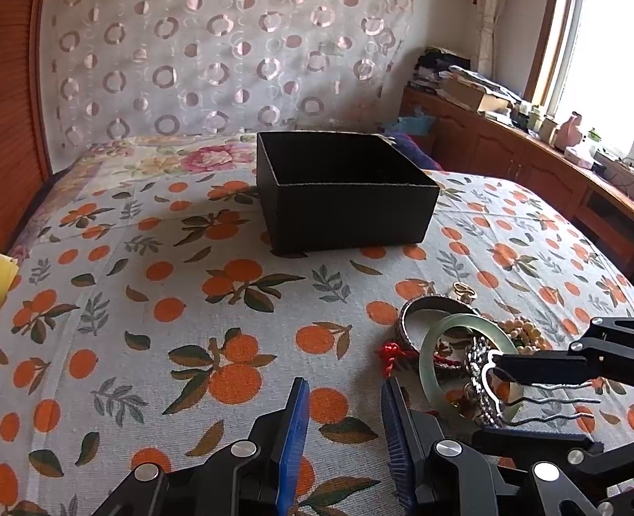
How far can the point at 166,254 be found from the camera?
230 mm

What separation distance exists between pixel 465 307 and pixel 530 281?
0.360 feet

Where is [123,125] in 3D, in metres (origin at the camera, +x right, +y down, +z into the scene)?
(-1.222, -0.872, 1.672)

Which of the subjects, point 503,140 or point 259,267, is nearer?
point 259,267

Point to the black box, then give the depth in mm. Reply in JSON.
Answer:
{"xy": [347, 194], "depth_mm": 219}

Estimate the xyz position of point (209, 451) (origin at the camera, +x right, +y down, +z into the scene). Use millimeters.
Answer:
(-51, 84, 123)

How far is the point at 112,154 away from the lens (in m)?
1.043

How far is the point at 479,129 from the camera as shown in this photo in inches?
60.12

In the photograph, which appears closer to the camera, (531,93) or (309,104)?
(531,93)

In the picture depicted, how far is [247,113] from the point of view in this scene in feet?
6.352

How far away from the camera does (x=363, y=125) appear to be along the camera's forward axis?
85.34 inches

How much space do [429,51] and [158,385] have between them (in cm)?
246.2

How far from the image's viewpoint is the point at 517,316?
0.694ft

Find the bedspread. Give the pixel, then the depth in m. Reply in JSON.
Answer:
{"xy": [135, 316], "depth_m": 0.180}

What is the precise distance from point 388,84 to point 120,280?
90.46 inches

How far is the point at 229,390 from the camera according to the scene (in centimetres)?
14.9

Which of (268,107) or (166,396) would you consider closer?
(166,396)

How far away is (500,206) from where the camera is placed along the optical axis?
0.375 metres

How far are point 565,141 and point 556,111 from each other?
0.485m
